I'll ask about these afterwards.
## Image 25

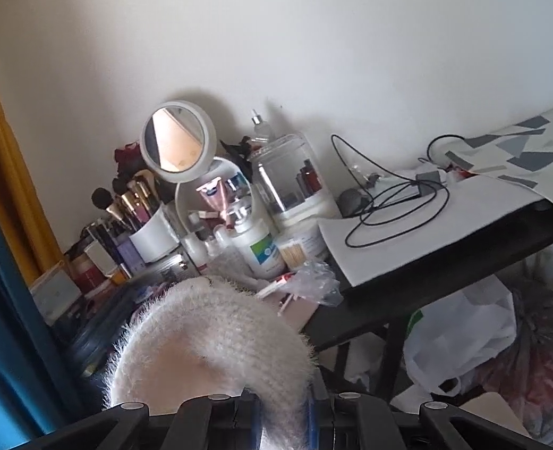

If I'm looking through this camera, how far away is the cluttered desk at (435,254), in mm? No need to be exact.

About 595 millimetres from the camera.

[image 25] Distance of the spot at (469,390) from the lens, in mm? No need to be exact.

The spot at (469,390) sits about 851 millimetres away.

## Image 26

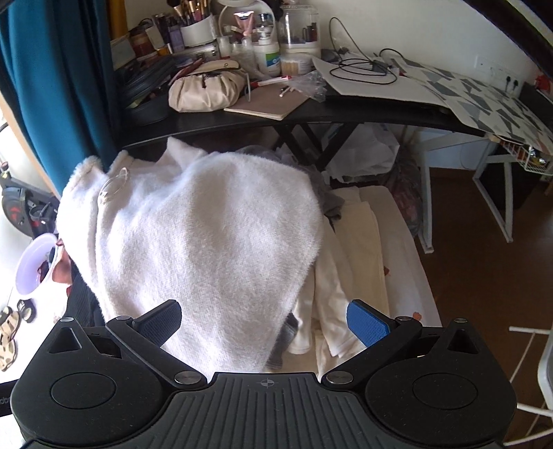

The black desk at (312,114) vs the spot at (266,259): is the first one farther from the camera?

yes

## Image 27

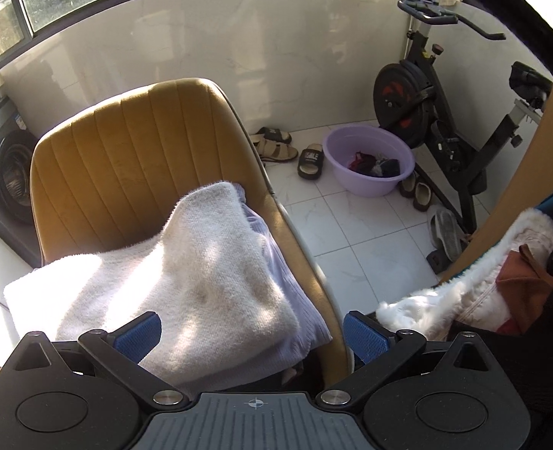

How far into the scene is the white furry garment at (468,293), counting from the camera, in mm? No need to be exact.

The camera is 399 millimetres from the white furry garment at (468,293).

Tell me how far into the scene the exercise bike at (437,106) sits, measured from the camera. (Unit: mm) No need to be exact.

The camera is 1078 millimetres from the exercise bike at (437,106).

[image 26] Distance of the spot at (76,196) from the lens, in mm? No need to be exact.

The spot at (76,196) sits about 489 millimetres away.

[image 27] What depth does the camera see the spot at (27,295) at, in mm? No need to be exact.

Somewhere near 304 millimetres.

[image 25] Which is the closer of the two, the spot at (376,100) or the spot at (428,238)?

The spot at (428,238), by the look of it.

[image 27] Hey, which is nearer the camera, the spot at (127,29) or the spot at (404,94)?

Pretty sure it's the spot at (127,29).

